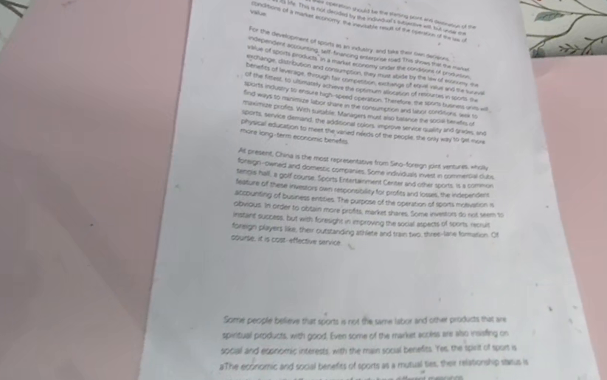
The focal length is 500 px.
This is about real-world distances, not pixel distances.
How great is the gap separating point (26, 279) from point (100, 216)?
3.7 cm

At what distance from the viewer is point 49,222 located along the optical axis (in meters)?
0.24

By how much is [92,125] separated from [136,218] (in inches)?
2.03

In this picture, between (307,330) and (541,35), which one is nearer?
(307,330)

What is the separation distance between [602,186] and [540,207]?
0.04 meters

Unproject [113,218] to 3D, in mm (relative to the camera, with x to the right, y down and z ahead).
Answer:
(-87, 12, 248)

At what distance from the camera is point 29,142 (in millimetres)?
255

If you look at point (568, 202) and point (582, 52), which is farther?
point (582, 52)

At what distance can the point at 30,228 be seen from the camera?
24.2 centimetres

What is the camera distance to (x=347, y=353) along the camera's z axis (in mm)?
241

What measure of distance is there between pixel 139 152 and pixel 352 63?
0.430 ft

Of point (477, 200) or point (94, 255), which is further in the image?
point (477, 200)

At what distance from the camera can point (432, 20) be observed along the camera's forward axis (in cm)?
32.8

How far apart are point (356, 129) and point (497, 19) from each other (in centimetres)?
14.6

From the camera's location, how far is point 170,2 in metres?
0.30

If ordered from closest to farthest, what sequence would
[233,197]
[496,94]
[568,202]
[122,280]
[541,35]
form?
[122,280] < [233,197] < [568,202] < [496,94] < [541,35]

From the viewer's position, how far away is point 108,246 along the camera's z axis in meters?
0.24

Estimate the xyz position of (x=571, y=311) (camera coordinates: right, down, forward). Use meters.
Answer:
(0.150, 0.063, 0.261)

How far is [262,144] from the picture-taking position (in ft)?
0.90

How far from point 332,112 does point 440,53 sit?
0.297ft

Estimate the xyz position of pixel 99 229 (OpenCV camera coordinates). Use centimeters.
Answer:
(-9.2, 1.6, 24.6)

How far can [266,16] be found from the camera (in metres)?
0.31

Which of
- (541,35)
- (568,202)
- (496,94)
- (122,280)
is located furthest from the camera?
(541,35)
